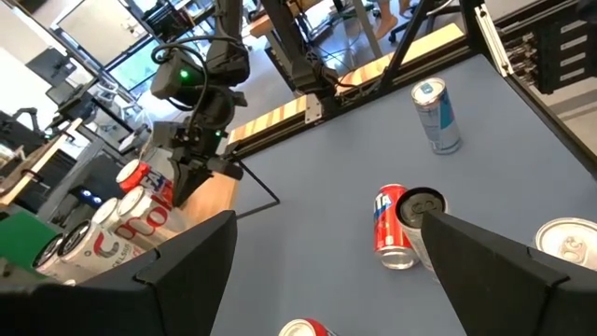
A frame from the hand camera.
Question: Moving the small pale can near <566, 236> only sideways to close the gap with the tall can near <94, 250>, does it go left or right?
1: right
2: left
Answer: 2: left

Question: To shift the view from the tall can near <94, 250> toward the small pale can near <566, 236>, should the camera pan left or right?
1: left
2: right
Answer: 2: right

